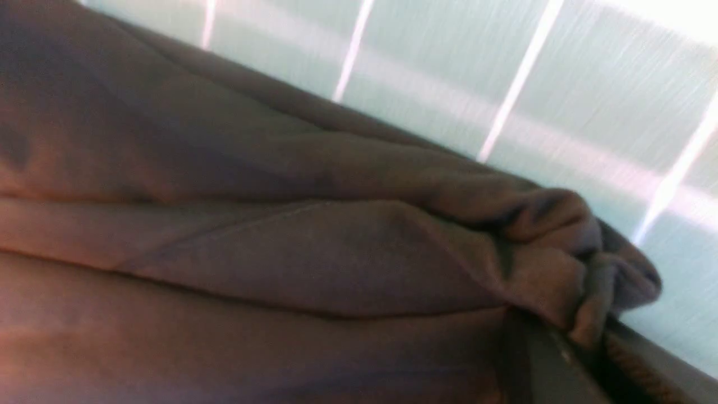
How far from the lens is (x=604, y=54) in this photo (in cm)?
12.7

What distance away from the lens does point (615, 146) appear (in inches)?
5.13

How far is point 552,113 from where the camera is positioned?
0.13 m

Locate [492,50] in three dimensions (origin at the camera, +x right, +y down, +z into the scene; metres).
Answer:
(0.033, -0.043, 0.136)

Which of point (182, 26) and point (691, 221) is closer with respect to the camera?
point (691, 221)

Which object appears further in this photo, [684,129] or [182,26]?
[182,26]

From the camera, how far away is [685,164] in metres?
0.13

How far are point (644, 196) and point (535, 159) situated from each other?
2.8cm

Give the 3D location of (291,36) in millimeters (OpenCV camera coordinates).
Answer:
(-23, -52, 153)

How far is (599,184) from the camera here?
0.437 feet

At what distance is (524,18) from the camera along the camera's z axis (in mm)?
132

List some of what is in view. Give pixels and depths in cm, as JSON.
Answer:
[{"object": "grid mat", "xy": [589, 113], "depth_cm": 13.1}]

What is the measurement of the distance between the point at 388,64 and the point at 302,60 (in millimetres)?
27

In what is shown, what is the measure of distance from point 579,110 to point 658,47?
0.073ft

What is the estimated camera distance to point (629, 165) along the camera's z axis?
0.427 feet

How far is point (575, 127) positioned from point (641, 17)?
2.9 centimetres

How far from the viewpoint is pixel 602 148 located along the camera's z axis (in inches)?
5.17

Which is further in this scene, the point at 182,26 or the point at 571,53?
the point at 182,26
